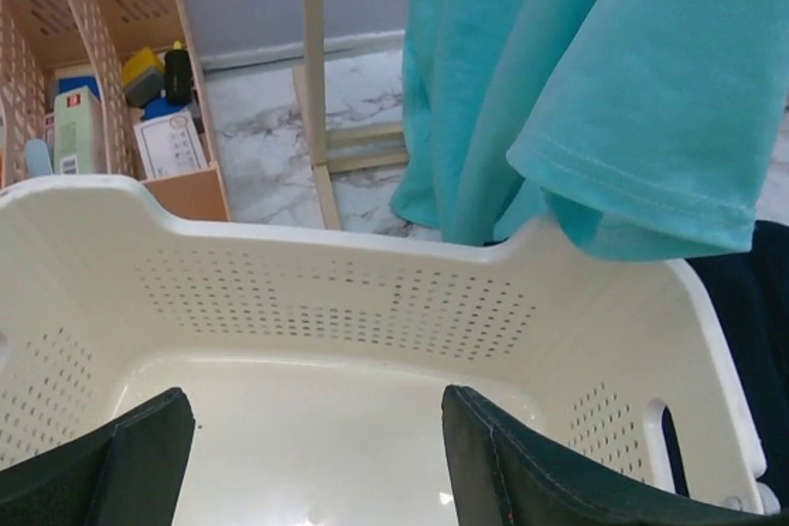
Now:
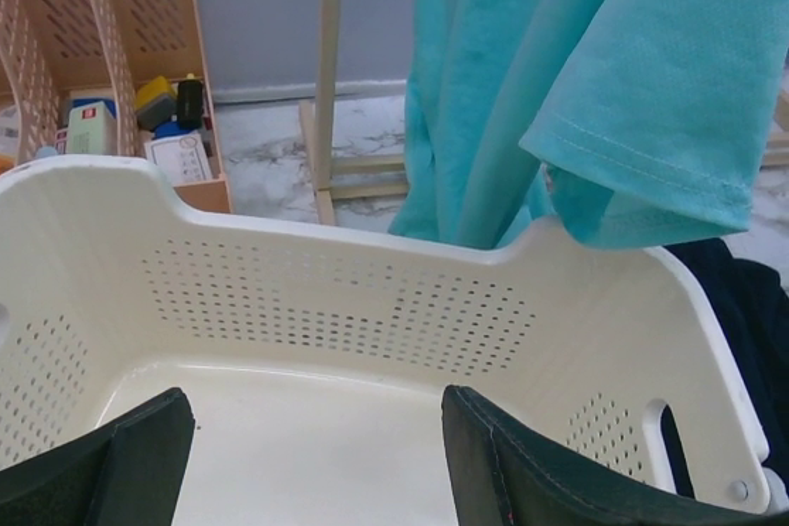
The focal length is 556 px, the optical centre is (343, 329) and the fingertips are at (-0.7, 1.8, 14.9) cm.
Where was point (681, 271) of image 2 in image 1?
[684, 271]
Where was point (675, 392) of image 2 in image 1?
[674, 394]
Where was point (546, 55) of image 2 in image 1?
[535, 54]
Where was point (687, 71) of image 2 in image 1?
[682, 93]
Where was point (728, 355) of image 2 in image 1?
[729, 363]
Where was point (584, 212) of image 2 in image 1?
[580, 216]
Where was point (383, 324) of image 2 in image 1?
[383, 316]
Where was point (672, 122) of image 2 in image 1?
[666, 145]
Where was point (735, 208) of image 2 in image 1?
[736, 230]
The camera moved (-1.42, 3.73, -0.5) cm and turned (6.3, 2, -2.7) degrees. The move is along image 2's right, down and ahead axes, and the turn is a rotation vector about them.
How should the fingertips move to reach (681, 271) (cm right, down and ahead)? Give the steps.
In image 1: (684, 271)
Lens distortion: small
Without the rotation = (684, 271) rotated by (-6.3, -2, 2.7) degrees = (657, 348)
Disparity in y = 348 - 271 = 77 px
Pixels from centre = 348 - 329 = 19 px
Depth = (focal length * move down - pixels from centre * move ahead) / disparity = (556 * 3.73 - 19 * (-0.5)) / 77 = (2073.88 - (-9.5)) / 77 = 2083.38 / 77 = 27.1 cm
Right of the camera: about 16.7 cm
Down from the camera: about -2.9 cm
Offset = (right, down, depth) - fingertips = (16.7, -2.9, 27.1) - (-0.7, 1.8, 14.9) = (17.4, -4.7, 12.2) cm
Would closing now pinch that exact spot? no
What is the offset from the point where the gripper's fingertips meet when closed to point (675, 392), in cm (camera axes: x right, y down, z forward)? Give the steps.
In image 1: (674, 394)
Lens distortion: small
Without the rotation = (674, 394) rotated by (-6.3, -2, 2.7) degrees = (650, 470)
Disparity in y = 470 - 392 = 78 px
Pixels from centre = 470 - 329 = 141 px
Depth = (focal length * move down - pixels from centre * move ahead) / disparity = (556 * 3.73 - 141 * (-0.5)) / 78 = (2073.88 - (-70.5)) / 78 = 2144.38 / 78 = 27.5 cm
Right of the camera: about 16.7 cm
Down from the camera: about 3.1 cm
Offset = (right, down, depth) - fingertips = (16.7, 3.1, 27.5) - (-0.7, 1.8, 14.9) = (17.4, 1.3, 12.6) cm
Would closing now pinch that exact spot? no
